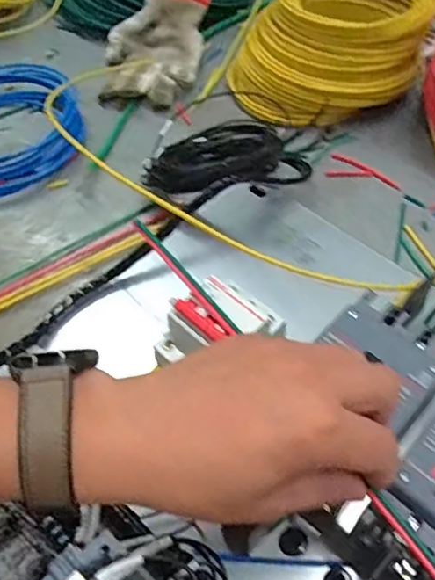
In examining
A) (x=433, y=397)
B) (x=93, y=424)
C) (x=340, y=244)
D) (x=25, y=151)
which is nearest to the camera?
(x=93, y=424)

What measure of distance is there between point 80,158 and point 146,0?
24.2 cm

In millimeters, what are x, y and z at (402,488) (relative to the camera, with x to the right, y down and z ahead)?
(102, 110, 317)

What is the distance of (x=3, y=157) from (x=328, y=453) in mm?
453

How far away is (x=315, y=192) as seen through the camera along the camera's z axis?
55.0 centimetres

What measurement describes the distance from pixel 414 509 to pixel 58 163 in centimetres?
45.2

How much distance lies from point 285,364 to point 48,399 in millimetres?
107

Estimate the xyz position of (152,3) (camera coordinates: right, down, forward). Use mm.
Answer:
(-77, -339, 698)

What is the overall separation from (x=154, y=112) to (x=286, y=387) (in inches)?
17.33

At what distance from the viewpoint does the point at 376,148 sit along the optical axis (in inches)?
23.52

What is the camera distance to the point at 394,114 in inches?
24.44

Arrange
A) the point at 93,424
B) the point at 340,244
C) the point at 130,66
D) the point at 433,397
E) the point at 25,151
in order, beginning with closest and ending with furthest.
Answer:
1. the point at 93,424
2. the point at 433,397
3. the point at 340,244
4. the point at 25,151
5. the point at 130,66

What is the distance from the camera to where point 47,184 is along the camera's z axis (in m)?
0.576

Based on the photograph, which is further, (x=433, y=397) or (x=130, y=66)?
(x=130, y=66)

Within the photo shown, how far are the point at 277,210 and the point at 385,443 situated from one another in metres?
0.304

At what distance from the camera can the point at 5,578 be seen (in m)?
0.292

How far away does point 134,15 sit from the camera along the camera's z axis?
2.304 ft

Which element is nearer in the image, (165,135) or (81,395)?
(81,395)

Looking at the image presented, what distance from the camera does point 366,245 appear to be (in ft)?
1.708

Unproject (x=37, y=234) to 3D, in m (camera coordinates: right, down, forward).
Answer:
(-0.165, -0.051, 0.540)

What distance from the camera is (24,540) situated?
11.84 inches

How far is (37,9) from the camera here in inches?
30.87

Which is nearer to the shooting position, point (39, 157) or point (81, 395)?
point (81, 395)
